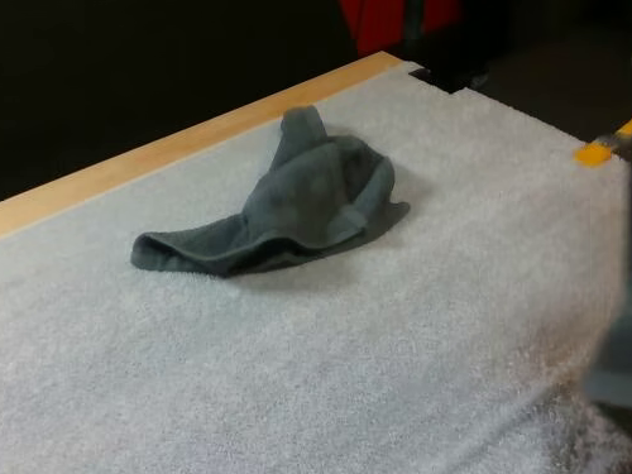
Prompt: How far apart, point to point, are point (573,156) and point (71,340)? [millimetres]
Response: 410 millimeters.

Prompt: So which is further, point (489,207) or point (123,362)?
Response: Point (489,207).

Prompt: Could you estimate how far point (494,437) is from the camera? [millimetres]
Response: 417 millimeters.

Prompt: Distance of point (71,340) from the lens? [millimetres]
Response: 470 millimeters.

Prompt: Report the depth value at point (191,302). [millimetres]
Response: 493 millimeters.

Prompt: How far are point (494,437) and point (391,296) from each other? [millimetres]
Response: 121 millimeters.

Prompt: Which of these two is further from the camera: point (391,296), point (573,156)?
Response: Point (573,156).

